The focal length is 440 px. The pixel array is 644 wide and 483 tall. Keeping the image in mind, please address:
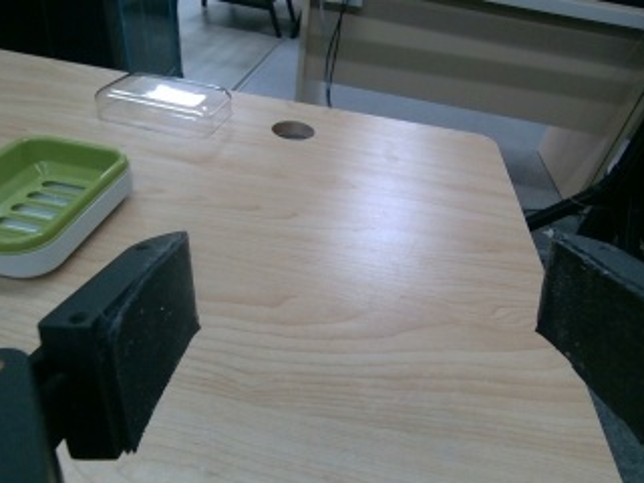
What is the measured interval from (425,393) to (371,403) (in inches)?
1.37

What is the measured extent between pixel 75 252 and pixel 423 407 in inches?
10.17

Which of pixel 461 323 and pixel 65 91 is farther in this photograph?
pixel 65 91

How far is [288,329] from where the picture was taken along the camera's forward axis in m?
0.289

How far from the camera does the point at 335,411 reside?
0.810ft

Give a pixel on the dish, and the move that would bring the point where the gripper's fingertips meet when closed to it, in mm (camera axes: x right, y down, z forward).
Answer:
(23,202), offset (-237, -36, 224)

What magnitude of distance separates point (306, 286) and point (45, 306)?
0.545 ft

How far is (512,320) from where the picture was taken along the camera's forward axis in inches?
12.22

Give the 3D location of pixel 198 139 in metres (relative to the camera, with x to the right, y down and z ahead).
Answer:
(-0.132, -0.109, 0.476)

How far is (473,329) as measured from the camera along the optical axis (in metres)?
0.302

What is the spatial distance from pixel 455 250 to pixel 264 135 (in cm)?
25.5

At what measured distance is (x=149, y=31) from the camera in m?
1.698

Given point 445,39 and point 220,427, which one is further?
point 445,39

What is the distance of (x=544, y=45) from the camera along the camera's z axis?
139.0 cm

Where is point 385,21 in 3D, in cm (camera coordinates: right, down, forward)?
(20.9, -72.2, 141.9)

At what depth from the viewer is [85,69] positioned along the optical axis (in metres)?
0.577

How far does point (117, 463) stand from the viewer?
21.3cm

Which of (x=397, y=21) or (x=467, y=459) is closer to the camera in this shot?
(x=467, y=459)
